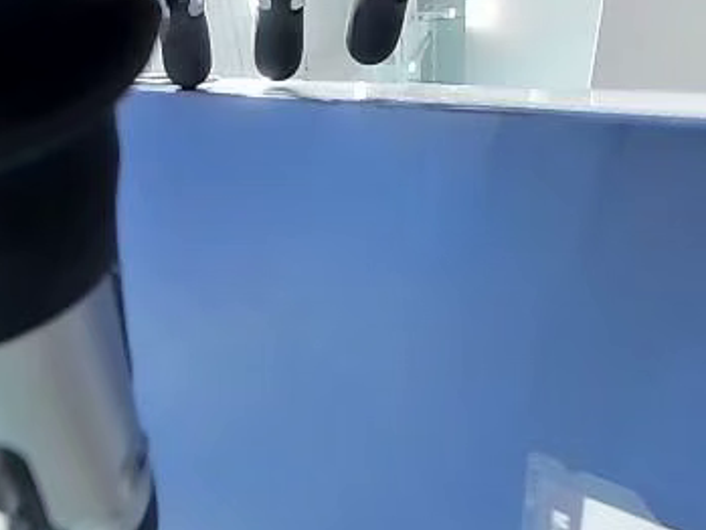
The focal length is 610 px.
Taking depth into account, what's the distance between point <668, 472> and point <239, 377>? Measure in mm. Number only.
112

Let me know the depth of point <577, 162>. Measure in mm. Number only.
121

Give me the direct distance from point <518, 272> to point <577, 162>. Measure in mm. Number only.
26

